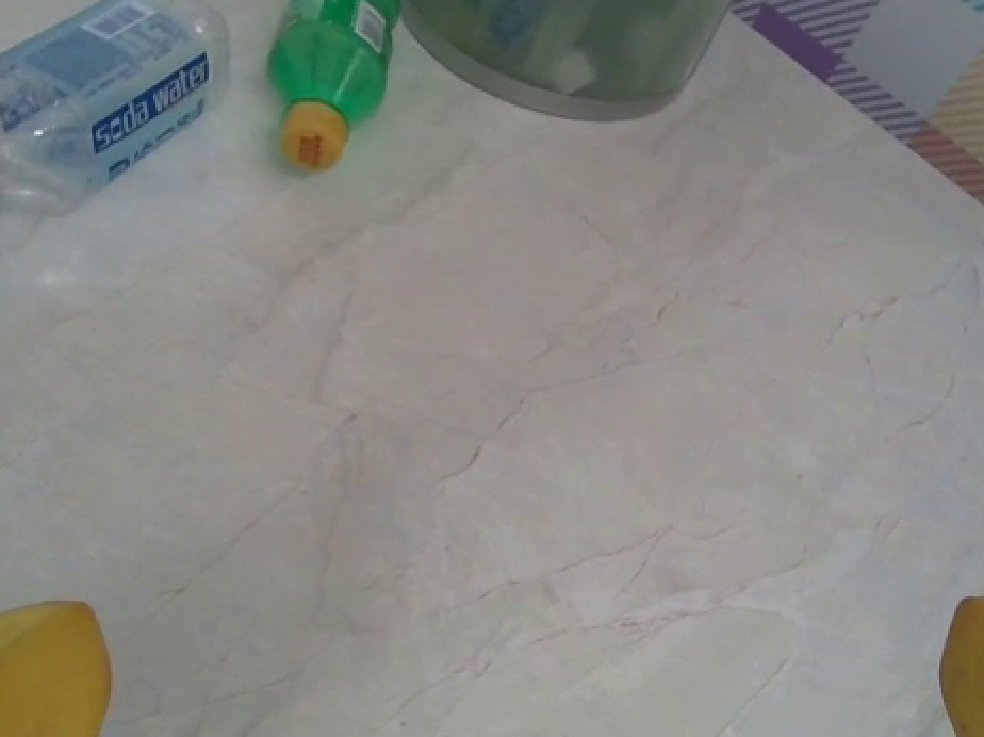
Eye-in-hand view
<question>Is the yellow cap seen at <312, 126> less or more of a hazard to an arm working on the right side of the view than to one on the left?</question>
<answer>Less</answer>
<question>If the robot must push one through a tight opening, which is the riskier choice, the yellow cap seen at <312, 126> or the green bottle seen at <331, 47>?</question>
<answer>The green bottle</answer>
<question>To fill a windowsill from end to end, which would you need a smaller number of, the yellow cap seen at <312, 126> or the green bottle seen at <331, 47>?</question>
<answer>The green bottle</answer>
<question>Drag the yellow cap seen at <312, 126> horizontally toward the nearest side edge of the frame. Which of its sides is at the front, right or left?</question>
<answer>Left</answer>
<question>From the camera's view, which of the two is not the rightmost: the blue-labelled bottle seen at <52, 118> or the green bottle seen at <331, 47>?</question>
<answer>The blue-labelled bottle</answer>
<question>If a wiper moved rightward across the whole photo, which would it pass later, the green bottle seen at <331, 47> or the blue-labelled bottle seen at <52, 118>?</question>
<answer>The green bottle</answer>
